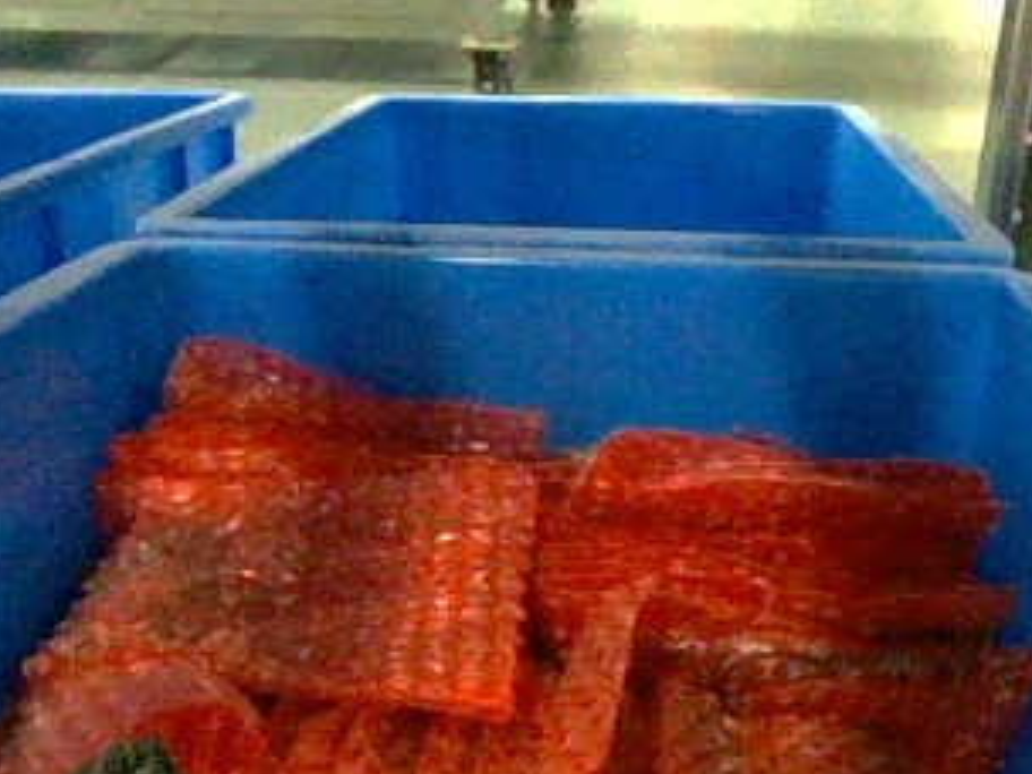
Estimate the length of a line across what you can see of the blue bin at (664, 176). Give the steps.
Physical size ≈ 34.5 cm
Endpoints: (244, 166), (946, 184)
Size in the image = √((946 − 244)² + (184 − 166)²) = 702 px
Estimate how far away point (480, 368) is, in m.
0.522
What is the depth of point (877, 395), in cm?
52.0
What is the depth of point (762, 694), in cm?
40.4
